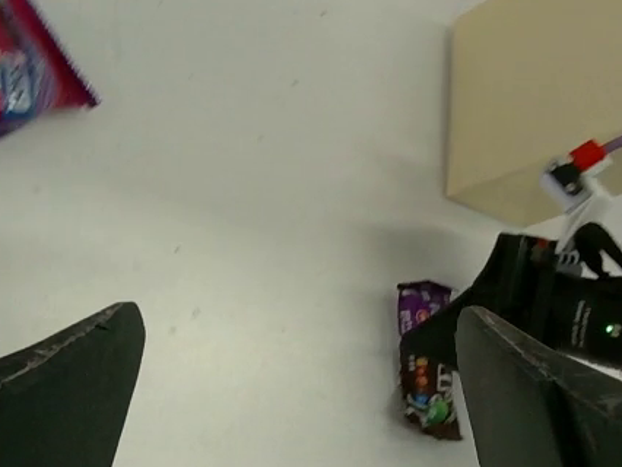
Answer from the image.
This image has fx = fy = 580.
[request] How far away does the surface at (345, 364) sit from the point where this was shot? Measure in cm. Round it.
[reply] Around 43cm
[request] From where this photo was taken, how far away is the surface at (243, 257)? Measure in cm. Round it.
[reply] Around 42cm
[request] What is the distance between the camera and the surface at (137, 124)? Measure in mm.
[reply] Around 405mm
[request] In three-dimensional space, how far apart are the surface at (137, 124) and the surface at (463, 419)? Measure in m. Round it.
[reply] Around 0.35m
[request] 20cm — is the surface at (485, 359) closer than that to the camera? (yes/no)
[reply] Yes
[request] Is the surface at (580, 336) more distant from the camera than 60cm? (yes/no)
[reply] No
